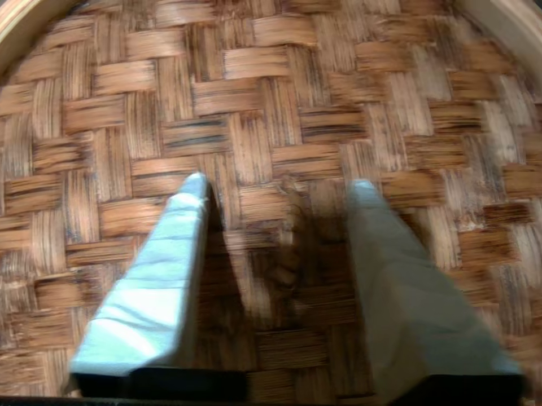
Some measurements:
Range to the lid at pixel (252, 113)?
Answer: 5.4 inches.
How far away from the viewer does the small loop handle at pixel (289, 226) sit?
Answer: 5.2 inches.
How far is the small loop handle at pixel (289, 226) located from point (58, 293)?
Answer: 3.4 inches.
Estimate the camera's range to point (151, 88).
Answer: 5.4 inches.
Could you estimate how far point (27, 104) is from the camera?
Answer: 5.5 inches.
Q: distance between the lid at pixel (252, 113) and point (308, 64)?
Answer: 1.2 inches.
